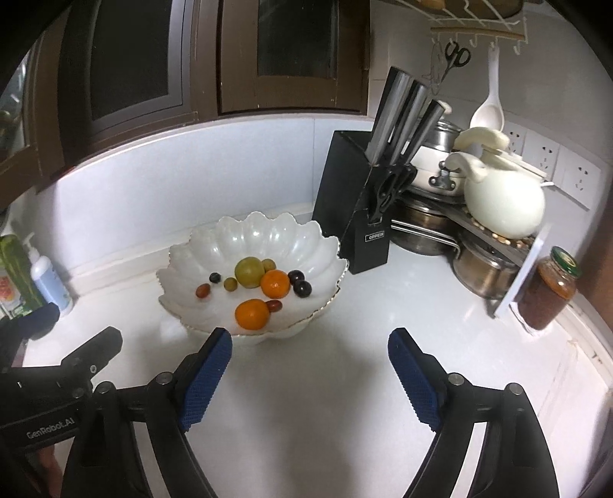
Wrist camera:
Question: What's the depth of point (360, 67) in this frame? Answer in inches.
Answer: about 16.5 inches

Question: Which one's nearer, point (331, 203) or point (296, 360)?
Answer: point (296, 360)

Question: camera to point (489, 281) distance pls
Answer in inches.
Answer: about 13.5 inches

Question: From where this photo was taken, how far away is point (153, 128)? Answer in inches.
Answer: about 13.8 inches

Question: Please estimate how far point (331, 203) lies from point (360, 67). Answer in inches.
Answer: about 15.0 inches

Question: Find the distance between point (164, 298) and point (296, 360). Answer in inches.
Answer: about 7.6 inches

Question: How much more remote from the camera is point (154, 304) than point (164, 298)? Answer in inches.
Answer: about 2.8 inches

